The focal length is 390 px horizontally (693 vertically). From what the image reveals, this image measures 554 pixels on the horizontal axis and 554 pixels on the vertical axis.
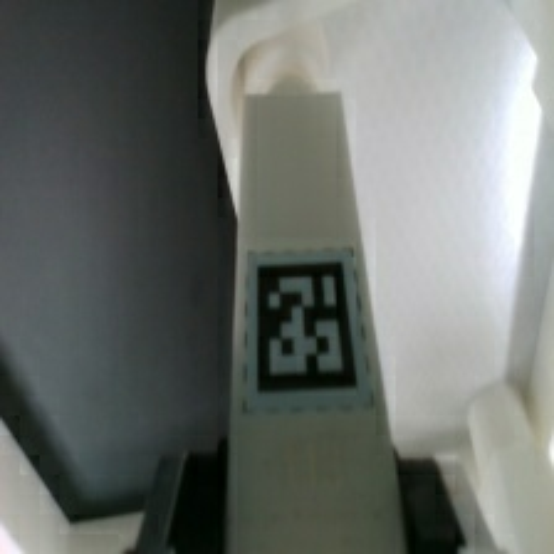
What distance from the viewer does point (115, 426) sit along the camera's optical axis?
274mm

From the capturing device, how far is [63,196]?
0.195 m

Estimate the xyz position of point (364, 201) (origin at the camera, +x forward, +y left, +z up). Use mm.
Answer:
(197, -42, 20)

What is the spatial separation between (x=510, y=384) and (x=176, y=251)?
0.214m

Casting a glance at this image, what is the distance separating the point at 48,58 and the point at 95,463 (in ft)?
0.613

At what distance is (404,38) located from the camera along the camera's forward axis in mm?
164

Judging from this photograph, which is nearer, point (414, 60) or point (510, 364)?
point (414, 60)

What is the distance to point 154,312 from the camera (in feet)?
0.750

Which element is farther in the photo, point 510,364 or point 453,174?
point 510,364

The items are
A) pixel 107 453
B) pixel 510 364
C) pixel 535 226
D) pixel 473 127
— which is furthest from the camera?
pixel 107 453

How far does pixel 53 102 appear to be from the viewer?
0.174 meters

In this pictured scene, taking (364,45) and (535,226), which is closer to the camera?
(364,45)

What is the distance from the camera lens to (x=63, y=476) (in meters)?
0.299

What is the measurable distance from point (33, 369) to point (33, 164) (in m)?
0.096

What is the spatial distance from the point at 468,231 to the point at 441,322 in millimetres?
40

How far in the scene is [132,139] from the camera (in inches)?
7.18

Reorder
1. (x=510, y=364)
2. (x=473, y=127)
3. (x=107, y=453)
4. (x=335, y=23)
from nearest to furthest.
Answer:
(x=335, y=23) → (x=473, y=127) → (x=510, y=364) → (x=107, y=453)

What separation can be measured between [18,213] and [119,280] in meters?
0.051

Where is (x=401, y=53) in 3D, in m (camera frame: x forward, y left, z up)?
(0.166, -0.051, 0.052)

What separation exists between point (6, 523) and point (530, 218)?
33.6cm

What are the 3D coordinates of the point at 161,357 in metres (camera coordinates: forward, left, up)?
(0.245, 0.074, -0.030)

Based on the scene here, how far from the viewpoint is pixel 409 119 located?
0.588ft

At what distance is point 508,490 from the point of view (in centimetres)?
22.8
